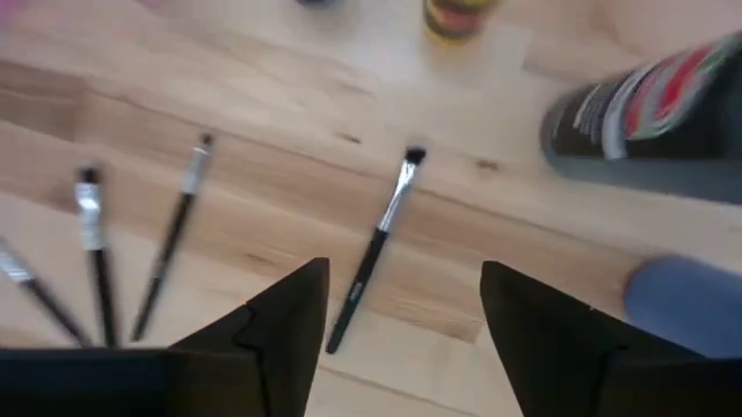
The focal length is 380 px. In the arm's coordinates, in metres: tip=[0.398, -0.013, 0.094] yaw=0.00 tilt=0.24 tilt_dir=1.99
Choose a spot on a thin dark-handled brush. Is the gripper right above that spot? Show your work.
Thin dark-handled brush: at (373, 248)
Where the gripper would land: (410, 216)
Offset right in the image ≈ -0.021 m
Offset up in the image ≈ -0.019 m
Image right, in the arm's axes = (cos(yaw), sin(yaw)) = (cos(0.00), sin(0.00)) = (1.000, 0.000)
Image up, in the arm's axes = (-sin(yaw), cos(yaw)) = (0.000, 1.000)
Move = offset right · image right + offset up · image up = -0.021 · (1.000, 0.000) + (-0.019) · (0.000, 1.000) = (-0.021, -0.019) m
Target = tip + move = (0.398, -0.013) + (-0.021, -0.019) = (0.377, -0.032) m
Distance to move = √((-0.021)² + (-0.019)²) = 0.028 m
Lined up (within 0.02 m)? 0.028 ≥ 0.02, so no
